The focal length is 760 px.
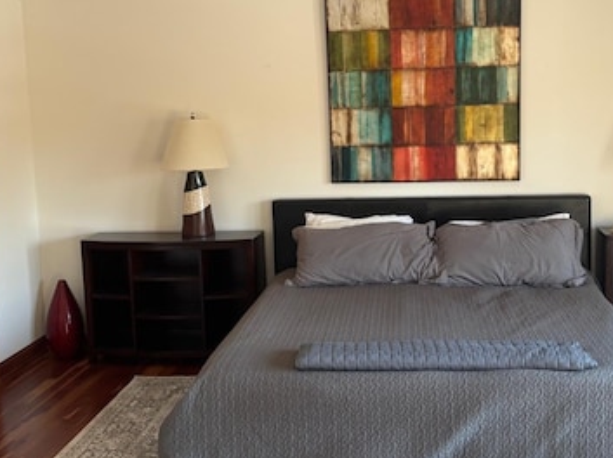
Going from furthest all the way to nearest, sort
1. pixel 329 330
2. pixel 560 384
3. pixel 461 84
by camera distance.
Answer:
1. pixel 461 84
2. pixel 329 330
3. pixel 560 384

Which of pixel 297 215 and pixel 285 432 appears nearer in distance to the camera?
pixel 285 432

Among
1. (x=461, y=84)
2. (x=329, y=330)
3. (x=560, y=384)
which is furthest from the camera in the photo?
(x=461, y=84)

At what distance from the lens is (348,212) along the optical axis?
4452 mm

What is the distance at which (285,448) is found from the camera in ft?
8.81

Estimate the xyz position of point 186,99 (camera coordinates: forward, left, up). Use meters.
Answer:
(4.60, 0.72, 0.78)

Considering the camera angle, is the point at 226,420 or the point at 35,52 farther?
the point at 35,52

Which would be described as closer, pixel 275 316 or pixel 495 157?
pixel 275 316

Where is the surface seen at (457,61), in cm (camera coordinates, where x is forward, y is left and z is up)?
(429, -88, 97)

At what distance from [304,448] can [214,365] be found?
0.48 meters

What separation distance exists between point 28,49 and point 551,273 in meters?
3.35

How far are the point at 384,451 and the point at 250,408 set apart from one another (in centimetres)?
49

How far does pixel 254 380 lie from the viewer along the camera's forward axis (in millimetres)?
2759

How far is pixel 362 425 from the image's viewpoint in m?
2.65

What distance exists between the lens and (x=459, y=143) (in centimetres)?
437

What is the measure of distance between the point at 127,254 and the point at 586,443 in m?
2.83

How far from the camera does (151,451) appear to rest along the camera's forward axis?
3.40 m

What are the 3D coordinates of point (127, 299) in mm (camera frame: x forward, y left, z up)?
(4516, 1030, -404)

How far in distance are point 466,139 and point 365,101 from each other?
63 centimetres

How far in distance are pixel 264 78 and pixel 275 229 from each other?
0.90 m

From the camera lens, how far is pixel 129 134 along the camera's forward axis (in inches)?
185

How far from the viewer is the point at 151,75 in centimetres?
460

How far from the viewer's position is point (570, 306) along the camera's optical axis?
133 inches
